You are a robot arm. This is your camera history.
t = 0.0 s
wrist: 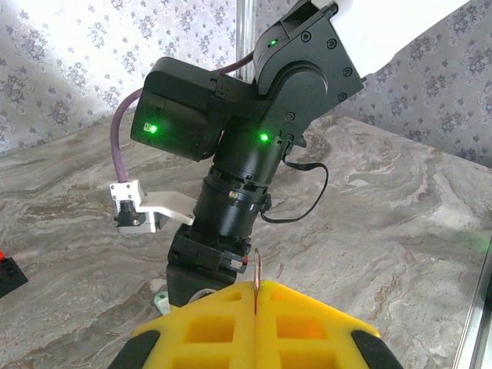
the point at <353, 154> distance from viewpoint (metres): 0.60
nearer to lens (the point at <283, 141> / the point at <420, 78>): point at <283, 141>
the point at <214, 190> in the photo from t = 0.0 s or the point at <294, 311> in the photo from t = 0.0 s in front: point at <294, 311> in the photo from t = 0.0 s
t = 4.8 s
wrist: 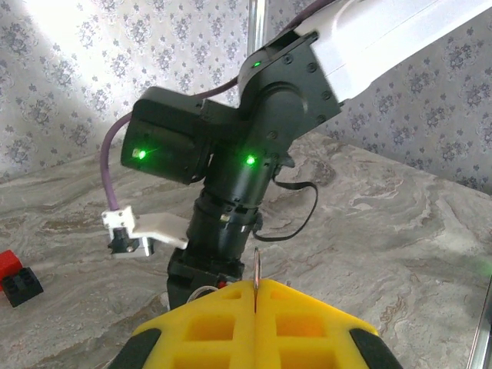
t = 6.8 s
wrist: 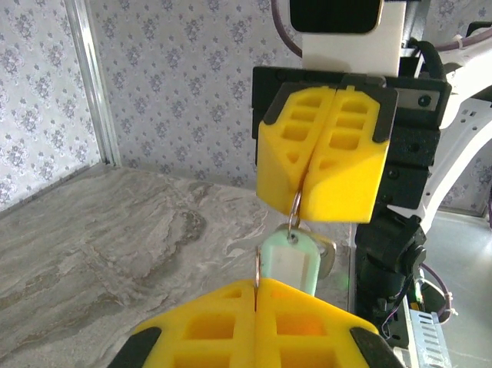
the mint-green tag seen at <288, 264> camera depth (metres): 0.11
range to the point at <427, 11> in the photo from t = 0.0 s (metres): 0.19
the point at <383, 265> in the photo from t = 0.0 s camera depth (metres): 0.39
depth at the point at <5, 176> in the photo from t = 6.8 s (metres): 0.66
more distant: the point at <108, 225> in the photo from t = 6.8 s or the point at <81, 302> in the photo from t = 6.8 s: point at <108, 225> in the photo from t = 6.8 s
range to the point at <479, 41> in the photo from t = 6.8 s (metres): 0.33
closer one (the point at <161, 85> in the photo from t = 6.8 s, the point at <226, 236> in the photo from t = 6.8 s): point at <226, 236> in the photo from t = 6.8 s
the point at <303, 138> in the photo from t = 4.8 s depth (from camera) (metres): 0.77
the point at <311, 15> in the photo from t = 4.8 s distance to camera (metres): 0.22
